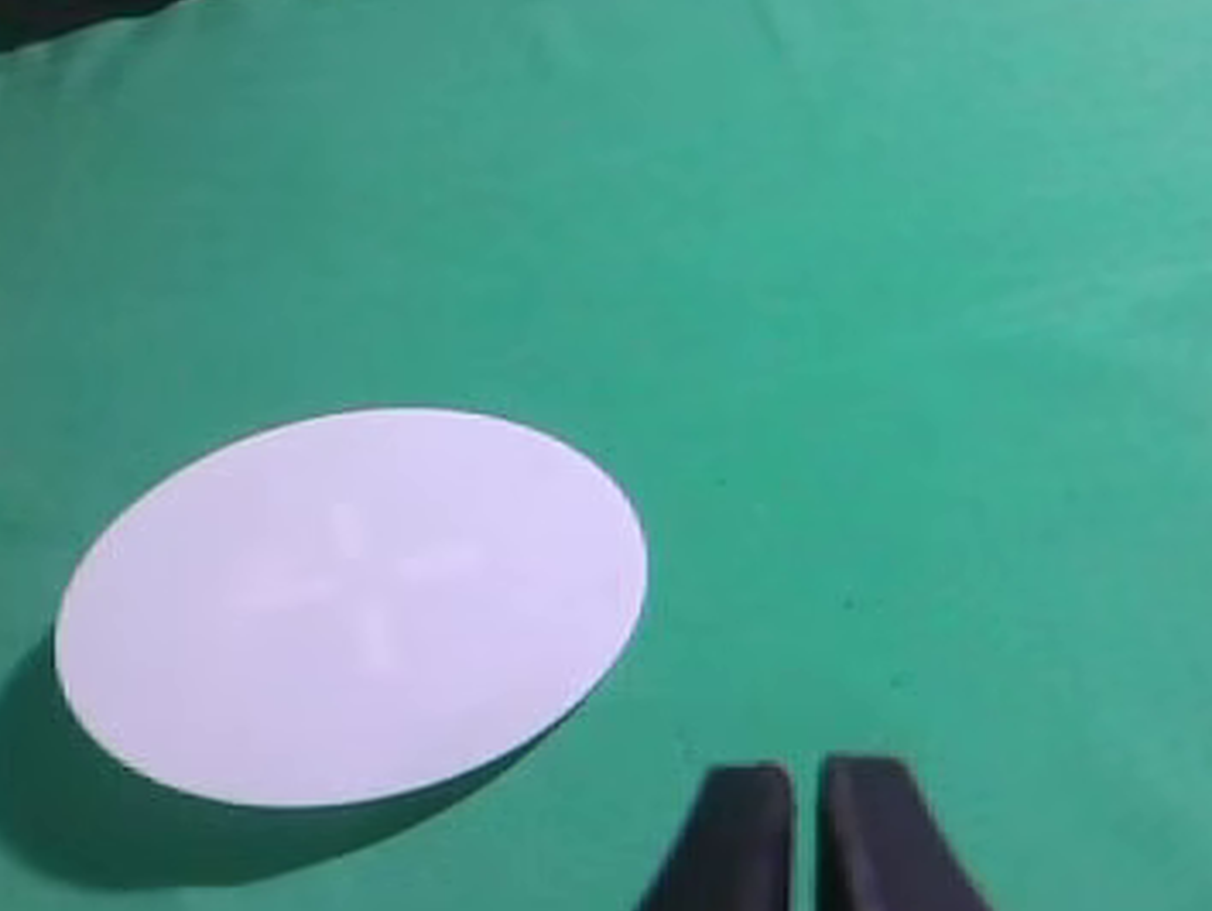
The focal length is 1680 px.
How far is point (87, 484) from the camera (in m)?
0.40
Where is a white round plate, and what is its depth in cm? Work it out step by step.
Location: (357, 604)
Edge pixels: (60, 680), (641, 534)
Size in pixels = sqrt((641 - 60)**2 + (680 - 534)**2) = 599 px
Physical size ~ 11.7 cm
Distance = focal length * physical size / size in pixels = 1680 * 11.7 / 599 = 32.8 cm
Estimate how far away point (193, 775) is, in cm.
30.9
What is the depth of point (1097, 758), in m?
0.29
